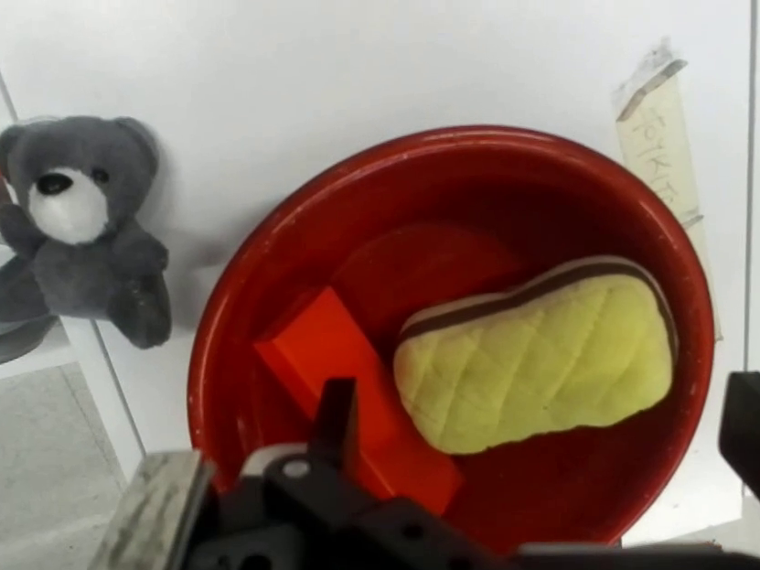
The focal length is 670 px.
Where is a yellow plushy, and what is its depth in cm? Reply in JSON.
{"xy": [538, 360], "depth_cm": 19.6}
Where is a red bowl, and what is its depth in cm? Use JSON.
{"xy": [469, 147], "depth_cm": 17.6}
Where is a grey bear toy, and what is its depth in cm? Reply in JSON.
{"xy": [80, 230], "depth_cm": 17.5}
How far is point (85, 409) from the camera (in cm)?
117.2
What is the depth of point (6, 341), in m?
0.463
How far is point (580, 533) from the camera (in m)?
0.227
